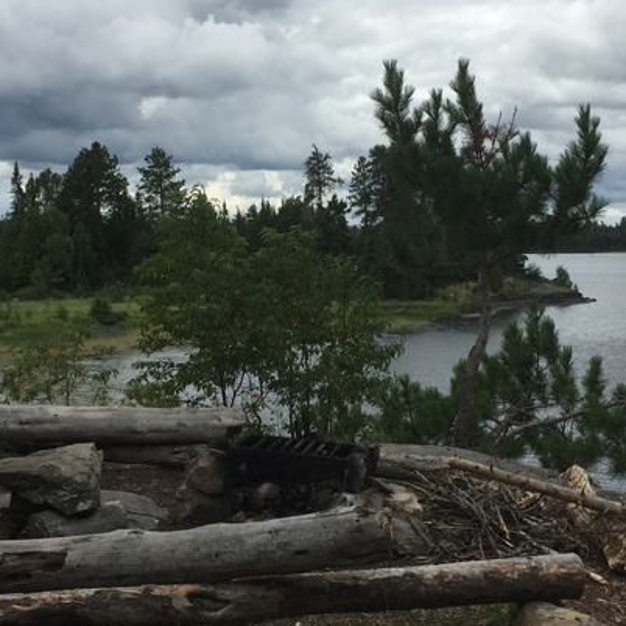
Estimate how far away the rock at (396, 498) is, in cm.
648.0
